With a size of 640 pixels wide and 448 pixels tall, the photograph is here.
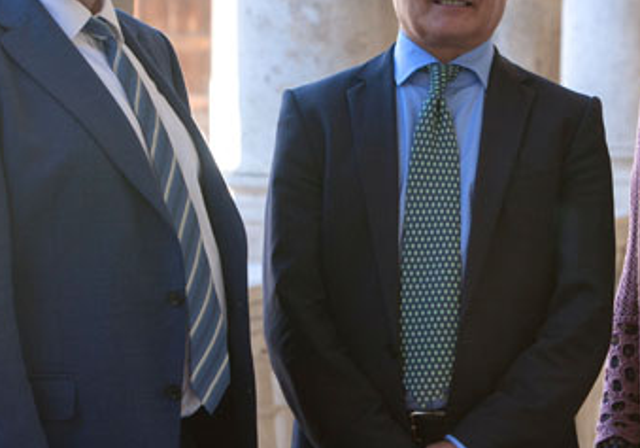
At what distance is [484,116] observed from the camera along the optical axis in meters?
2.67

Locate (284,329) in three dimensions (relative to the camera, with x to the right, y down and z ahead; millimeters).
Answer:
(-54, 161, 2586)

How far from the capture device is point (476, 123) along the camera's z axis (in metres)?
2.70

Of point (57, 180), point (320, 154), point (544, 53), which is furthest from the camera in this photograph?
point (544, 53)

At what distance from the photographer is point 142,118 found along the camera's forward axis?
2.43 meters

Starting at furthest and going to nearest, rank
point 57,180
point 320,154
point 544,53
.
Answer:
point 544,53, point 320,154, point 57,180

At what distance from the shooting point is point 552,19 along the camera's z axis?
6.11 meters

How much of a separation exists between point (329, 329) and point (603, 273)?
1.42 feet

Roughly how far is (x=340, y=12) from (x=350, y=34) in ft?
0.22

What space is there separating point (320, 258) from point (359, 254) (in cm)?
7

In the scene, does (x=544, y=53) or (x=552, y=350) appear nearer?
(x=552, y=350)

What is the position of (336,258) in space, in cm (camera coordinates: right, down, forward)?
(3, 5, 262)

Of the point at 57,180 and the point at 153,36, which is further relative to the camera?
the point at 153,36

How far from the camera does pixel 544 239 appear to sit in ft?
8.68

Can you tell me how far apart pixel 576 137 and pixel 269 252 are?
528mm

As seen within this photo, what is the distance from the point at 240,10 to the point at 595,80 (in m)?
3.24

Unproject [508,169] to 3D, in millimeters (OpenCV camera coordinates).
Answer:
(294, -85, 2634)

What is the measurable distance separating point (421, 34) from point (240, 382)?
0.62 meters

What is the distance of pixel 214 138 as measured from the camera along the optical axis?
596 inches

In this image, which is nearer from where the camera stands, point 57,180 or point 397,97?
point 57,180

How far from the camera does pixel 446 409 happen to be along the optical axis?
260 cm

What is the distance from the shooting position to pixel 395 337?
2588 mm
